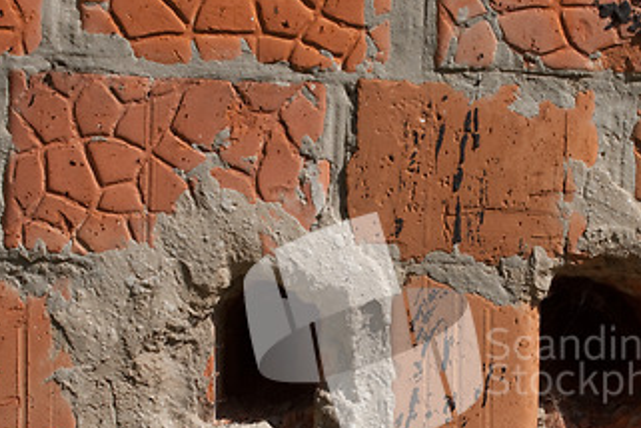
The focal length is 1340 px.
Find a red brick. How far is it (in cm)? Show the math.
Location: (144, 153)
Edge pixels: (8, 173), (320, 129)
Size in the image = sqrt((320 - 8)**2 + (173 - 129)**2) = 315 px
Physical size ~ 25.0 cm
Distance = focal length * physical size / size in the image = 1340 * 25.0 / 315 = 106.3 cm
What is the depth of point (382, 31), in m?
1.07
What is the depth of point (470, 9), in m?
1.07
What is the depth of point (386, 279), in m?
1.07
